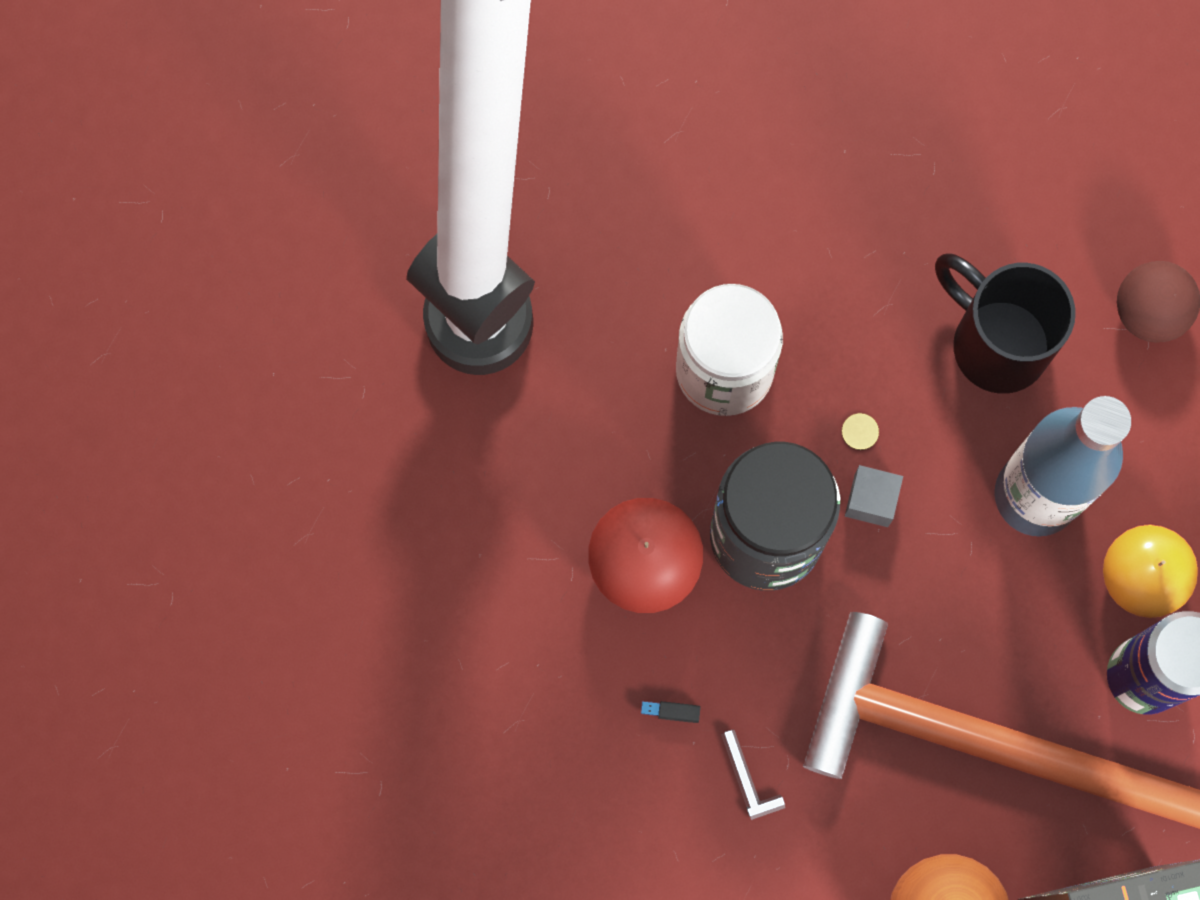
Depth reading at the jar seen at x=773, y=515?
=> 1.48 m
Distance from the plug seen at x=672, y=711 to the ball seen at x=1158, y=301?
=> 0.43 m
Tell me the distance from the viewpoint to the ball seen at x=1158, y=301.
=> 1.60 m
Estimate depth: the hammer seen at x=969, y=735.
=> 1.56 m
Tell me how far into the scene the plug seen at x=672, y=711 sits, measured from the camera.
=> 1.58 m
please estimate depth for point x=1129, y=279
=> 1.61 m
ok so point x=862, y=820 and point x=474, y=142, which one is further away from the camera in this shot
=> Point x=862, y=820
